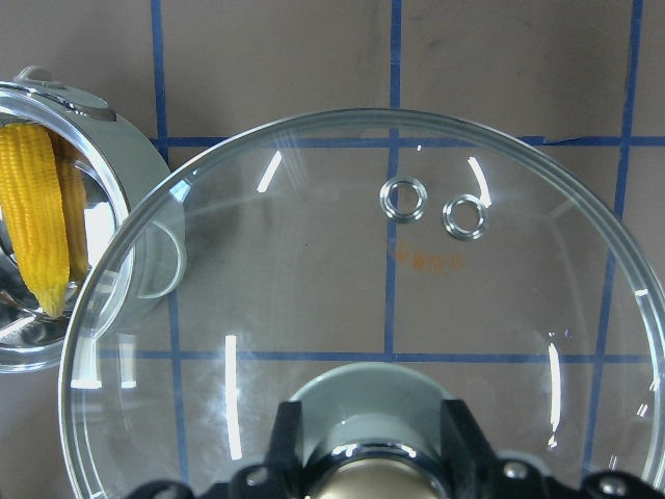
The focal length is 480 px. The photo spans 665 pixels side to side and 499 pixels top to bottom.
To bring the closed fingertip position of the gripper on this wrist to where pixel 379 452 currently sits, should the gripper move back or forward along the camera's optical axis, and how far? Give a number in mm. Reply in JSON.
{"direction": "back", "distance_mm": 26}

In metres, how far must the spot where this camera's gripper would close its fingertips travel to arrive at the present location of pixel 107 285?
0.117

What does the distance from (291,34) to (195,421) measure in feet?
1.348

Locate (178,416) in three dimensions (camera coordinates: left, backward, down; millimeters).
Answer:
(169, -504, 179)

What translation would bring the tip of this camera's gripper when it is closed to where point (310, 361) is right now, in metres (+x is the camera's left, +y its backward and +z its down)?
(0.043, -0.374, 0.068)

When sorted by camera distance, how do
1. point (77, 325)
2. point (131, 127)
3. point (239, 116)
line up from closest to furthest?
point (77, 325) → point (131, 127) → point (239, 116)

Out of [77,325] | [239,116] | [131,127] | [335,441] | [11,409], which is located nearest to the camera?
[335,441]

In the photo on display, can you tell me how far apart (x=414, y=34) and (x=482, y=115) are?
10.7 cm

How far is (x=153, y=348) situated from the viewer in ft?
1.703

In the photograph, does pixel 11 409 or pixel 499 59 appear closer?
pixel 499 59

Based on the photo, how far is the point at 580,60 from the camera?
0.480 m

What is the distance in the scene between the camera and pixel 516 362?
1.731 ft

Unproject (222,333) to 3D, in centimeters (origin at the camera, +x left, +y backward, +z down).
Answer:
(13.0, -53.9, 9.8)

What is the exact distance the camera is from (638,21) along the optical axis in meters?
0.472

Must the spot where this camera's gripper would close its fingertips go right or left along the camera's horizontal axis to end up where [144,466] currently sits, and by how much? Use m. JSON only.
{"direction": "left", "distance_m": 0.099}

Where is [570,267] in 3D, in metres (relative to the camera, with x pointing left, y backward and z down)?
(-0.232, -0.479, 0.021)

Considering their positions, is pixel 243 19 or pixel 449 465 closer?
pixel 449 465

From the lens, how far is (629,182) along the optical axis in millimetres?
501

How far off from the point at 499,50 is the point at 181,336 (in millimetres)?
447

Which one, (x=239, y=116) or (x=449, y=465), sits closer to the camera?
(x=449, y=465)

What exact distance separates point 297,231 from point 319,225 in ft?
0.077

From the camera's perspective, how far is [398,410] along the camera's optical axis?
15.5 centimetres

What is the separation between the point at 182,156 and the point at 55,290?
180mm

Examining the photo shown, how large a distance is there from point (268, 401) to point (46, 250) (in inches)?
10.50

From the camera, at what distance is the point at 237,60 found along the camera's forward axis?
0.490m

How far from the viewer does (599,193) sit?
505 millimetres

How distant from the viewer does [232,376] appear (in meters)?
0.532
